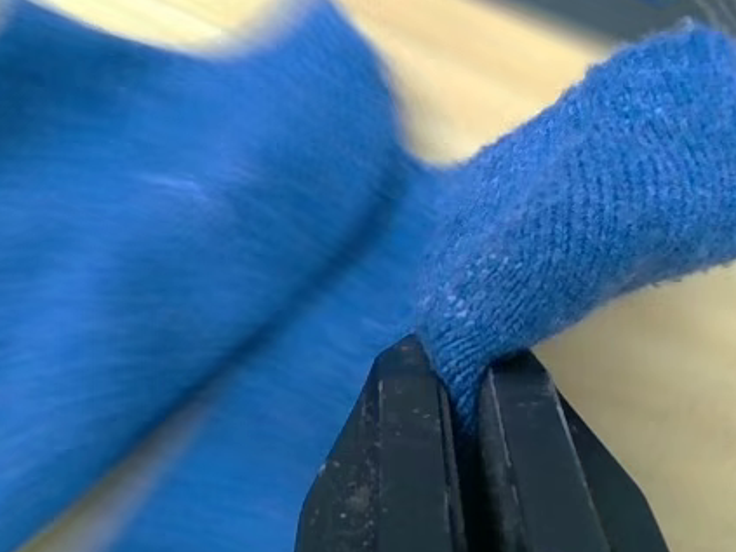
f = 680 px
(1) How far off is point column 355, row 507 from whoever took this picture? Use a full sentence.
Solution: The z-distance from the camera to point column 355, row 507 is 6.5 cm.
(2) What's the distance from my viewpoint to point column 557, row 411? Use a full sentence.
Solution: As far as I can tell, point column 557, row 411 is 7.1 cm from the camera.
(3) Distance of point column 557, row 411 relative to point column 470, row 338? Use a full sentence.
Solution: The actual distance between point column 470, row 338 and point column 557, row 411 is close to 1.3 cm.
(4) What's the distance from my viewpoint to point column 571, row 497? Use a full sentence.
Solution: In this image, the depth of point column 571, row 497 is roughly 6.2 cm.
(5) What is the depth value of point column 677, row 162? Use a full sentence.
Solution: The camera sees point column 677, row 162 at a depth of 8.3 cm.
